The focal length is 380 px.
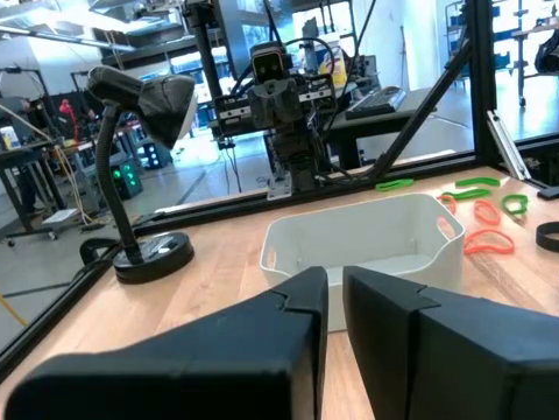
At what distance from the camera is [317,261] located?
19.06 inches

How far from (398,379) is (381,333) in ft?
0.034

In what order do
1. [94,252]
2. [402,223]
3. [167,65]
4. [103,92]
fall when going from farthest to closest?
[167,65]
[94,252]
[103,92]
[402,223]

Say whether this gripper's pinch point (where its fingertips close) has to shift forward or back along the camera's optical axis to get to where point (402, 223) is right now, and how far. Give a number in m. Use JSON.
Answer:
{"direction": "forward", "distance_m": 0.355}

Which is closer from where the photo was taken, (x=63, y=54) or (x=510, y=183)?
(x=510, y=183)

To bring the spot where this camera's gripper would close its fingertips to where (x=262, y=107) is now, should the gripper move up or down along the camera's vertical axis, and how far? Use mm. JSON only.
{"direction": "up", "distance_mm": 171}

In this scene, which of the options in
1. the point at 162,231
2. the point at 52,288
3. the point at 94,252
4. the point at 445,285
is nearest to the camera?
the point at 445,285

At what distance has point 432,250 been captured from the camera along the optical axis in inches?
17.26

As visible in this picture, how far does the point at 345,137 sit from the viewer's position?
1.225m

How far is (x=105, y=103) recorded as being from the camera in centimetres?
60.2

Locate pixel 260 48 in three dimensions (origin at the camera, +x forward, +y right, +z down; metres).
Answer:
(0.601, -0.030, -0.256)

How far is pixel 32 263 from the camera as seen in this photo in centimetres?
345.4

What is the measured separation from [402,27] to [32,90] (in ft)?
14.118

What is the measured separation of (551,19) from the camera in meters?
3.959

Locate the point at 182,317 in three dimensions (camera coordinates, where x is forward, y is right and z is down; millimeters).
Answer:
(467, -119, 132)

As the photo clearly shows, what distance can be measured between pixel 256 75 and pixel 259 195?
287 millimetres

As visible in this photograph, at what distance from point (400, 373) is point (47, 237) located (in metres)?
4.772

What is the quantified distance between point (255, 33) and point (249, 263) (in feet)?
3.526

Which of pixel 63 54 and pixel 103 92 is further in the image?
pixel 63 54

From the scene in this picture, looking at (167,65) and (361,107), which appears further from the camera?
(167,65)

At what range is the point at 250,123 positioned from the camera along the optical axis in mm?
608

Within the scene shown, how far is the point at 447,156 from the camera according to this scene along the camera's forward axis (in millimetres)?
777

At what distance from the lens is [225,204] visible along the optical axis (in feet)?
2.695

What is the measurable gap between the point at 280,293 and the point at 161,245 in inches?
23.18

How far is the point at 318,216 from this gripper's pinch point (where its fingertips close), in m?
0.363

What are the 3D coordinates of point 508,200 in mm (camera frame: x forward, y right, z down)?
(561, 351, -15)

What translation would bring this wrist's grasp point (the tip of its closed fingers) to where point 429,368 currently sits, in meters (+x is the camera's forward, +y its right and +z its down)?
(-0.059, 0.005, 0.001)
